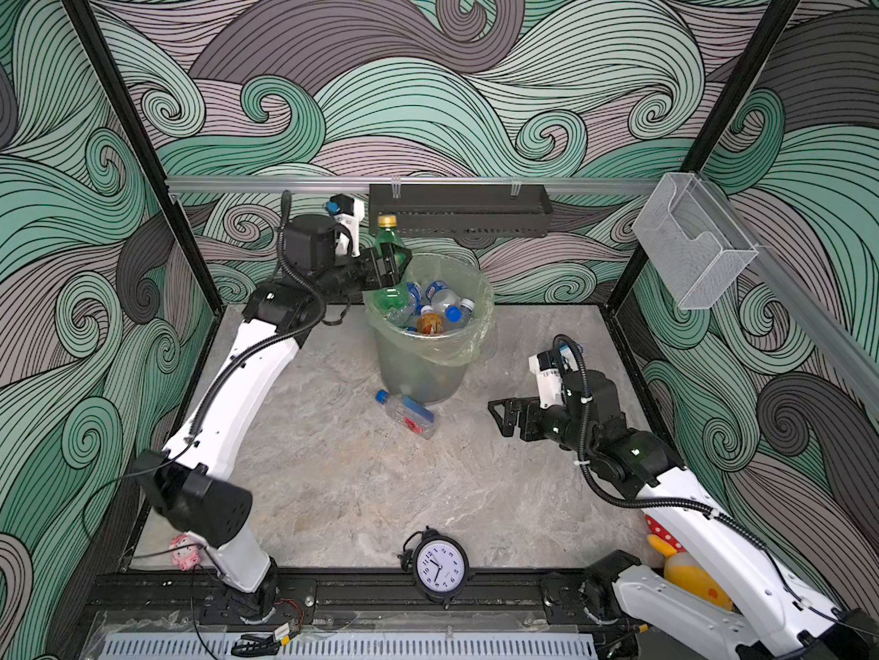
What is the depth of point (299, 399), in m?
1.028
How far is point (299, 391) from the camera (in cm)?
104.6
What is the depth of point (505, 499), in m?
0.870
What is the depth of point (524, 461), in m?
0.923
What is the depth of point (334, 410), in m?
1.011
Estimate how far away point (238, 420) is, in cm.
46.3
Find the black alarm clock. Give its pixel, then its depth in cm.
(440, 566), 76.5 cm
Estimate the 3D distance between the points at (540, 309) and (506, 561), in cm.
70.1
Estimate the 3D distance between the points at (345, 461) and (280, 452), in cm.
14.9
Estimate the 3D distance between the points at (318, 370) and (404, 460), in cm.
33.3
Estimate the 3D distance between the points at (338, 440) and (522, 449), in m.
0.420
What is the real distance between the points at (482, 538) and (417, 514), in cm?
13.6
